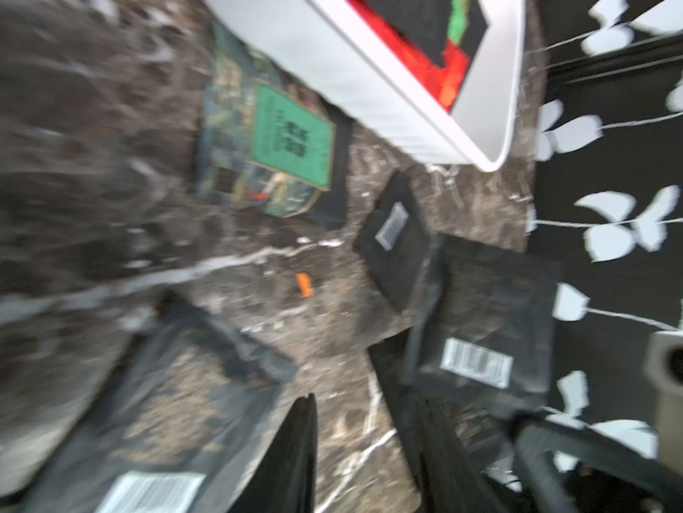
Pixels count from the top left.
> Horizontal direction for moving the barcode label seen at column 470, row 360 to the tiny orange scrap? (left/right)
Left.
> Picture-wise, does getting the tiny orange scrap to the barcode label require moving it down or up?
Down.
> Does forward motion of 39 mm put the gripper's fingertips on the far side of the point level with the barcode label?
No.
